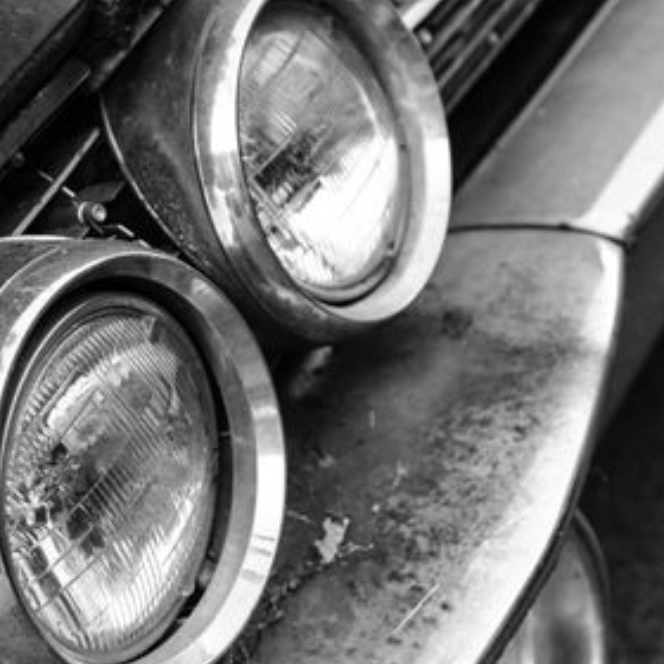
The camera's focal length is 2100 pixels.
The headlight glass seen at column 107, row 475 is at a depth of 899 millimeters.
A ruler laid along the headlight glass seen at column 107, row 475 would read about 157 millimeters.
